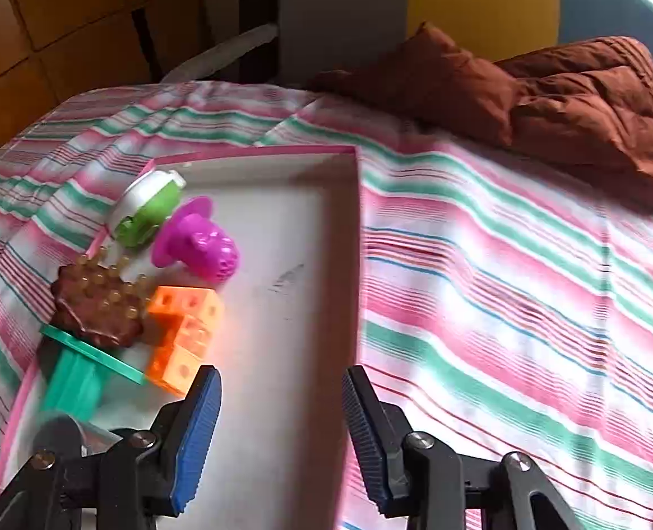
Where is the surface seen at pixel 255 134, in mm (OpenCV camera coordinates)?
(-71, -138, 339)

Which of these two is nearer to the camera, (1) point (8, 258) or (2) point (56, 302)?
(2) point (56, 302)

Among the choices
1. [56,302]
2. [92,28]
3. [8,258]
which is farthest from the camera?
[92,28]

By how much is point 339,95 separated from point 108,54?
0.927m

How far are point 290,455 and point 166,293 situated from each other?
115 millimetres

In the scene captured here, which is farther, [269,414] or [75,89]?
[75,89]

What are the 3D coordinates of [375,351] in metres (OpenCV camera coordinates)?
(0.027, 0.047, 0.183)

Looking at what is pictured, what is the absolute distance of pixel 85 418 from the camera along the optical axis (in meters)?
0.135

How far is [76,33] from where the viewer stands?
2.096 ft

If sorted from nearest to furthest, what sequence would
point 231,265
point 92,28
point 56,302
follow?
point 56,302
point 231,265
point 92,28

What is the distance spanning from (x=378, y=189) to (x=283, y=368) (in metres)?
0.172

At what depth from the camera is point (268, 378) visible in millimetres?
173

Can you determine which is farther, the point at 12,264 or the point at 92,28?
the point at 92,28

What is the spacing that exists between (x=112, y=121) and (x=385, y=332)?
48.0cm

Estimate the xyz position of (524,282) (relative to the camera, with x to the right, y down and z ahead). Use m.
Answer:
(0.141, 0.011, 0.215)

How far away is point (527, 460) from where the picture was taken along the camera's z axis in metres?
0.067

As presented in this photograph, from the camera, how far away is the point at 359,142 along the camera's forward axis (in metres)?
0.322

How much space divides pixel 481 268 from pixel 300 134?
8.52 inches

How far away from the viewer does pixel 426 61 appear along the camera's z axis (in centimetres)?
29.0

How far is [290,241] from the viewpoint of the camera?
9.26 inches

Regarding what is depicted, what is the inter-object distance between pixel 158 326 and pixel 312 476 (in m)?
0.126

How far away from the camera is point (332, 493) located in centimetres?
13.4

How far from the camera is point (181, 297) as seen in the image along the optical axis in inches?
7.15
